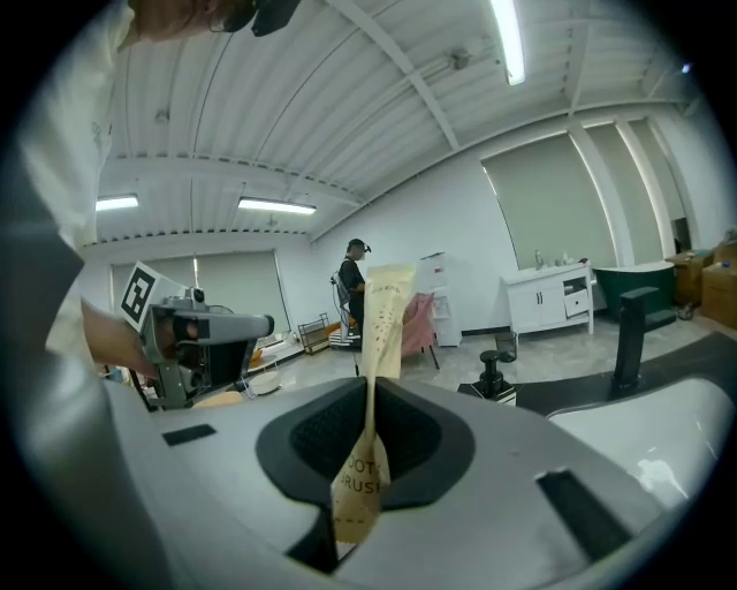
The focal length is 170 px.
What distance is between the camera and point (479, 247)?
7.269 feet

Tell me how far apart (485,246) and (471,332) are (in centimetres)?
132.9

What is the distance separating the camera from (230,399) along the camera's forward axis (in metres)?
1.11

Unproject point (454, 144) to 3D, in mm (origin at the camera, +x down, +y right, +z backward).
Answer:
(-1992, 1162, -1830)

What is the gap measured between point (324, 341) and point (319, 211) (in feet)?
9.78

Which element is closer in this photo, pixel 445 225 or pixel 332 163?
pixel 332 163

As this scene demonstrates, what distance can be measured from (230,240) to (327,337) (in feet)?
10.26

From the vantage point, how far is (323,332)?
13.594 feet

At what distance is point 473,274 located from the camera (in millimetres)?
2333

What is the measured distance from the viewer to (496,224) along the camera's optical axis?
2.00 meters

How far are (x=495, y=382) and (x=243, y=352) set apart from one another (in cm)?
40.2

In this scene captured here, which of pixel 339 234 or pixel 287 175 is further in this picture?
pixel 339 234

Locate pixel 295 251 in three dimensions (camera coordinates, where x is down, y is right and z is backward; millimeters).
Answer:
(-971, -1916, -4218)

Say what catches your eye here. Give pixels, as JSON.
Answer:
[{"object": "dark faucet", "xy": [628, 323]}]

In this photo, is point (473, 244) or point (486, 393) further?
point (473, 244)

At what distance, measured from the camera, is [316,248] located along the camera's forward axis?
15.253 ft

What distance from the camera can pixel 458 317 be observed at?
2.56 m

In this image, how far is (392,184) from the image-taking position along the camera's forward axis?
8.874ft
